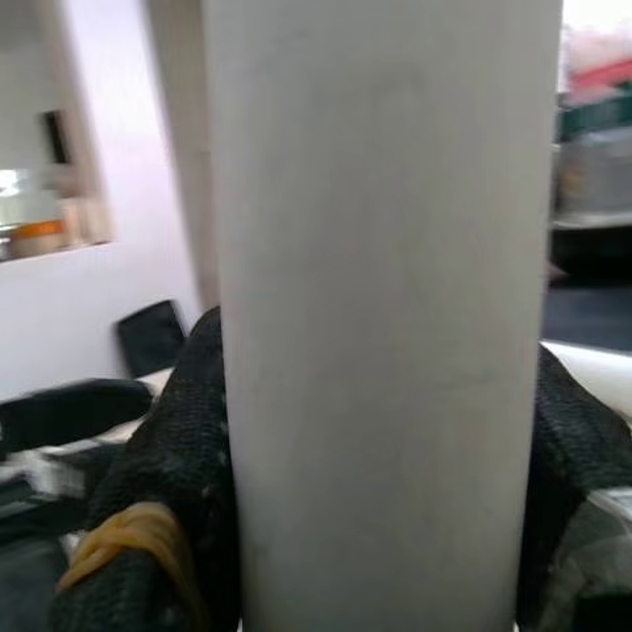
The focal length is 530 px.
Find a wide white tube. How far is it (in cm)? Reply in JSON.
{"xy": [382, 125], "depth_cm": 5.2}
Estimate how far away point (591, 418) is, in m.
0.063
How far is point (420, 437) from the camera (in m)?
0.053
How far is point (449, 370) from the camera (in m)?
0.053
